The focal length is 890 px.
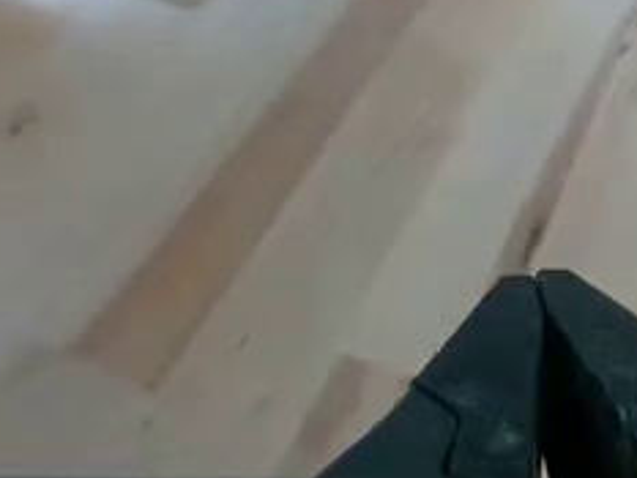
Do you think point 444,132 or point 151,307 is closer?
point 151,307

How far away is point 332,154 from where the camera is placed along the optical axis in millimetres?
331

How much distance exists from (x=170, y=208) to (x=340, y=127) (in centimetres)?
7.0

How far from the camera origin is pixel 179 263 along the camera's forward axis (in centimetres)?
30.6

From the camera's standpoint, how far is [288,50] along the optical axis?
0.370 m

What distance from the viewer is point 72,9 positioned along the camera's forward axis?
397mm

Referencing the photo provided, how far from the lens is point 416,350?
0.277 metres

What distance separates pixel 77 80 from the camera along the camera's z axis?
0.366 m

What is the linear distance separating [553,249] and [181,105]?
155 mm

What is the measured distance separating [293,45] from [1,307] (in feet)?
0.502

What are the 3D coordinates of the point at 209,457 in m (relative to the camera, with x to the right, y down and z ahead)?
(-0.029, 0.061, 0.262)

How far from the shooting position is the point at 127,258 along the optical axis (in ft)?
1.012

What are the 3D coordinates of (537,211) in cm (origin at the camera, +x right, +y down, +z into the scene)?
(7.7, -1.0, 30.6)

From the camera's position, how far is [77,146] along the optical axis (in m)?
0.344

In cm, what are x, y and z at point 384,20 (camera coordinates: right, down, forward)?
(2.9, -9.5, 37.8)

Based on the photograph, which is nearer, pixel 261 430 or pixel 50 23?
pixel 261 430

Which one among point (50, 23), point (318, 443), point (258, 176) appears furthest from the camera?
point (50, 23)

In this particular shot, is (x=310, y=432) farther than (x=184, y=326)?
No

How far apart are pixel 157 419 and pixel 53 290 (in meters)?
0.062

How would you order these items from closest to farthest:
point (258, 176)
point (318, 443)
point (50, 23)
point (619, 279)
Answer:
point (318, 443) → point (619, 279) → point (258, 176) → point (50, 23)

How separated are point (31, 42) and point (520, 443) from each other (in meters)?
0.360

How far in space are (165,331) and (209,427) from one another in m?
0.037

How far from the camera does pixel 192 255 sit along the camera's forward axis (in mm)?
307
